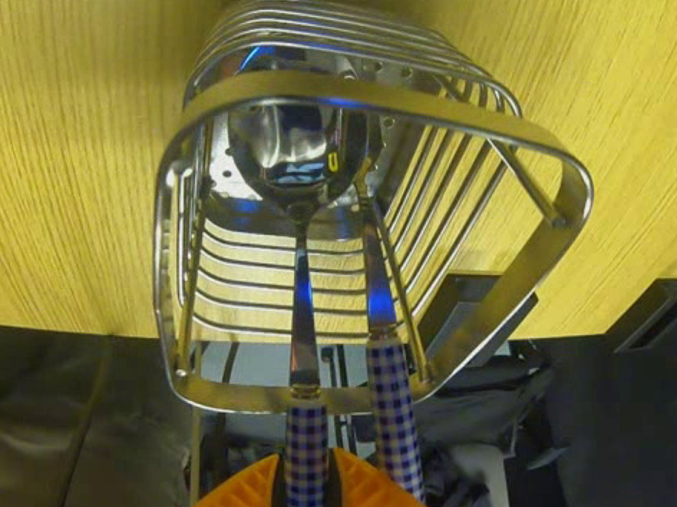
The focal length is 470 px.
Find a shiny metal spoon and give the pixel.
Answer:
[300,166]

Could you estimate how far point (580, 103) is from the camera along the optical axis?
15.9cm

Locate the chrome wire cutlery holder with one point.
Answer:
(377, 151)

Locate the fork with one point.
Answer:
(395, 410)

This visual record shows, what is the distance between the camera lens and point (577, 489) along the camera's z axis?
0.854m

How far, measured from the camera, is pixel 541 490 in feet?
3.085

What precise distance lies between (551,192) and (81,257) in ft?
0.729

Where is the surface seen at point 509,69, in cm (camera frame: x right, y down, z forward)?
(6.1, -7.4, 14.6)

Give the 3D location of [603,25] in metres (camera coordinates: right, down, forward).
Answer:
(0.097, -0.095, 0.131)

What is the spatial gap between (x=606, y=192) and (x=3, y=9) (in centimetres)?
26.4

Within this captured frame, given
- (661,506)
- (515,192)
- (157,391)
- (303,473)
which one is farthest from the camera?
(661,506)

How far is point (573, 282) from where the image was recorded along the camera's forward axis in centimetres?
25.8

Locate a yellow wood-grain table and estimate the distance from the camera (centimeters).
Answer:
(25,25), 11.2 centimeters

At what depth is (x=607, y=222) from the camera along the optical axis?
0.219 metres

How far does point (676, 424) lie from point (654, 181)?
2.373ft

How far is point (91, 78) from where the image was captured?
133 mm

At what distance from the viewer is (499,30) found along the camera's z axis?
133mm

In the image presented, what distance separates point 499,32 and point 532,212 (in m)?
0.105

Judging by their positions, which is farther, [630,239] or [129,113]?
[630,239]

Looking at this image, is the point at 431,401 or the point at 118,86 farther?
the point at 431,401

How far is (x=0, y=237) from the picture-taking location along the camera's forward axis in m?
0.185
